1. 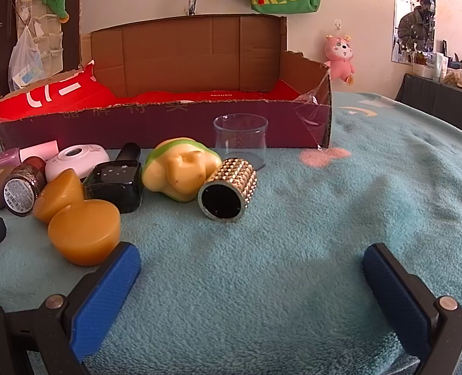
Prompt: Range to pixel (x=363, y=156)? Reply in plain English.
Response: Approximately 21.2 centimeters.

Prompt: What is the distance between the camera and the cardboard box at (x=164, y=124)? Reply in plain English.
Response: I'd say 21.4 centimeters.

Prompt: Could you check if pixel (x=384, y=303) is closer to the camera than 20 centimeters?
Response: yes

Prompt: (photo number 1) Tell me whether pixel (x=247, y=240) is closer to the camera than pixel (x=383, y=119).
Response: yes

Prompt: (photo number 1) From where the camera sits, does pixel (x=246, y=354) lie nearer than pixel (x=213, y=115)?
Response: yes

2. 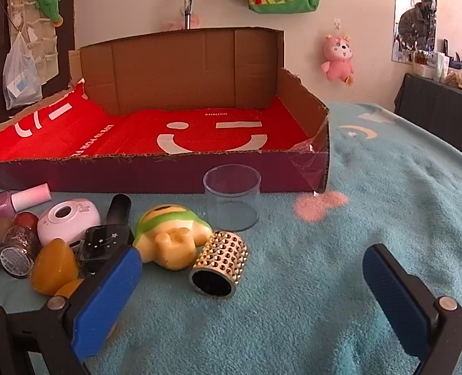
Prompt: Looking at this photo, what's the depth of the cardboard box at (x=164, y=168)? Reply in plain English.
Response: It's roughly 20.4 centimeters from the lens.

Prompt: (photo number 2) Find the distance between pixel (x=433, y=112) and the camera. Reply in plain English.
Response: That's 93.2 centimeters.

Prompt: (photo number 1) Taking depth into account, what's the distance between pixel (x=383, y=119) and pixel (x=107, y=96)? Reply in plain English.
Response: Straight line: 45.7 centimeters.

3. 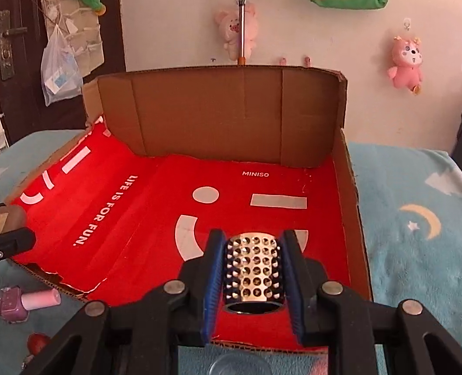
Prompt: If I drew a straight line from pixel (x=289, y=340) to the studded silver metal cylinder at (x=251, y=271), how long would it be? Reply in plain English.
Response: About 11.0 centimeters.

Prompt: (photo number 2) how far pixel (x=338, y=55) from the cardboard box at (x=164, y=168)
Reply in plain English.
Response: Around 118.3 centimeters, point to point.

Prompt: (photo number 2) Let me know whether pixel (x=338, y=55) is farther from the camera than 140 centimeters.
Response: no

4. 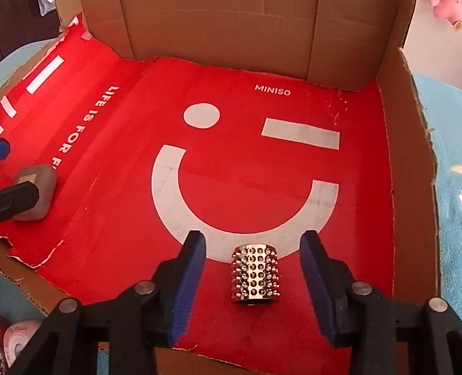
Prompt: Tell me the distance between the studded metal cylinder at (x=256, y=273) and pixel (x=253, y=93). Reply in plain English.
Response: Roughly 17.7 centimeters in a straight line.

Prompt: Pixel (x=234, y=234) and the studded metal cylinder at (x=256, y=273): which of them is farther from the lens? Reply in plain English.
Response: Pixel (x=234, y=234), it's more distant.

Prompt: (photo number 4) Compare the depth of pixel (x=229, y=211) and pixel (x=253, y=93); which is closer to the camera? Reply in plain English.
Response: It looks like pixel (x=229, y=211) is nearer.

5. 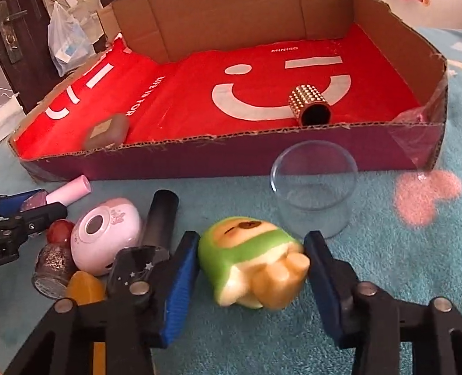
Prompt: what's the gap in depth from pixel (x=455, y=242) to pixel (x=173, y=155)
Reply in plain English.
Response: by 6.0 centimeters

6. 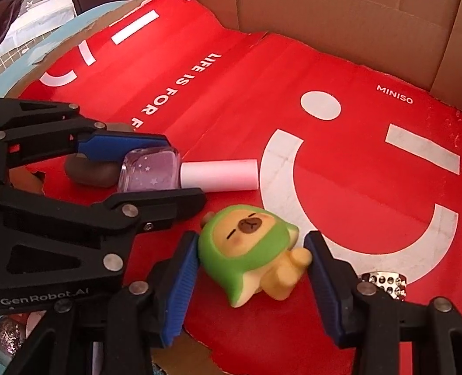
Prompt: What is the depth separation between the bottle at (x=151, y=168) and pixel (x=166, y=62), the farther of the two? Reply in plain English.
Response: 9.2 centimeters, approximately.

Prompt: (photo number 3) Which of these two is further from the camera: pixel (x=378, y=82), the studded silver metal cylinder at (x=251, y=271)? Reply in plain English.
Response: That's pixel (x=378, y=82).

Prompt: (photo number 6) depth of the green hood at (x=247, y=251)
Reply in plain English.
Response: It's roughly 10.0 centimeters from the lens.

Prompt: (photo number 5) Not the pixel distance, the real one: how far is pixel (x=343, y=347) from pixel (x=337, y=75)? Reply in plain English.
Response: roughly 24.2 centimeters

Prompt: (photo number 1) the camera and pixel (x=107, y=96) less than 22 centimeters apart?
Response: no

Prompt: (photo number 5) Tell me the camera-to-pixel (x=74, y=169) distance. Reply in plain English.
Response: Depth: 20.0 centimeters.

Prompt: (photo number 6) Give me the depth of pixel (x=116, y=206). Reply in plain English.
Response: That's 10.8 centimeters.

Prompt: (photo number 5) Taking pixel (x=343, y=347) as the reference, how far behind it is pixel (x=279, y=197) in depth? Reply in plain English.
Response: Roughly 5.2 centimeters.

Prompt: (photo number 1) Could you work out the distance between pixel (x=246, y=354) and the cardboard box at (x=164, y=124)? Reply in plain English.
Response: It's about 18.5 centimeters.

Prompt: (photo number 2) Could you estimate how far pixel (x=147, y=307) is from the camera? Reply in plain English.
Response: Pixel (x=147, y=307) sits about 12.9 centimeters away.

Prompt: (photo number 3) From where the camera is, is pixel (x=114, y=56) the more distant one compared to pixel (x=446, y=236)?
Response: yes

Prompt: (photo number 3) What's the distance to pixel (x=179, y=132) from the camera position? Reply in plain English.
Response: I'd say 37.9 centimeters.

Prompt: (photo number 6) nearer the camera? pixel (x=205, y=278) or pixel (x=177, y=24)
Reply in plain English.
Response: That would be pixel (x=205, y=278).

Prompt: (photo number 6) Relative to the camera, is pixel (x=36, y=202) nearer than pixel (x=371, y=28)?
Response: yes

